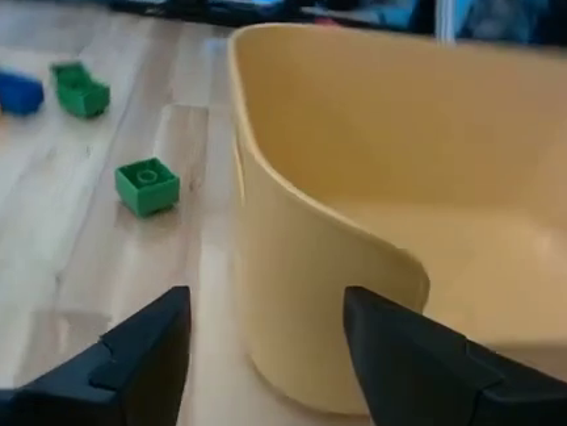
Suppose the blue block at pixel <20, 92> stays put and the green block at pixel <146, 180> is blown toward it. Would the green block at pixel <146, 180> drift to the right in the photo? no
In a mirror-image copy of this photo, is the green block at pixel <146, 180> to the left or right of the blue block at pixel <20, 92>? left
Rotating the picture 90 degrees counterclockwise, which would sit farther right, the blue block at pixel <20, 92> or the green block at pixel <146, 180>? the green block
